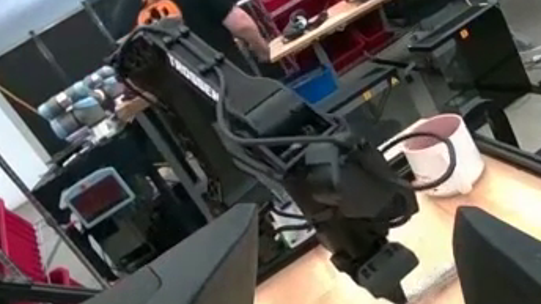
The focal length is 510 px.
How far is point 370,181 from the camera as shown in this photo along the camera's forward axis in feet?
1.499

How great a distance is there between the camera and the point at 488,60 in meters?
2.694

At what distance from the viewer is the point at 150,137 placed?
2809 millimetres

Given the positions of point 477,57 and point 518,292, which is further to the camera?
point 477,57

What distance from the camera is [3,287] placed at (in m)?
0.715

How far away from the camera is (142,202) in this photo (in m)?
2.865

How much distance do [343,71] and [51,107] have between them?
5.929ft

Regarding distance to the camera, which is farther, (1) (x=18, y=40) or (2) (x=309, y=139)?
(1) (x=18, y=40)

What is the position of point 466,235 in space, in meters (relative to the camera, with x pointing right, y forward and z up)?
(0.038, 0.097, -0.016)

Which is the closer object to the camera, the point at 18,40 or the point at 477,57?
the point at 477,57

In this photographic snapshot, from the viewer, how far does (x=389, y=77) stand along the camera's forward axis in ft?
8.729

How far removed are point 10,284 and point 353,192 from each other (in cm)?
52.4

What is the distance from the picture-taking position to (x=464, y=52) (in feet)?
8.852

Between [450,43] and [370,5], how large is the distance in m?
0.555

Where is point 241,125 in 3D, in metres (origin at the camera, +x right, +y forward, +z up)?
(-0.027, 0.503, 0.027)

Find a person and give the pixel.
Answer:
[159, 7]

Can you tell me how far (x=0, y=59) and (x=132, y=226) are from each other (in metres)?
1.910

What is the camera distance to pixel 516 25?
3546 mm
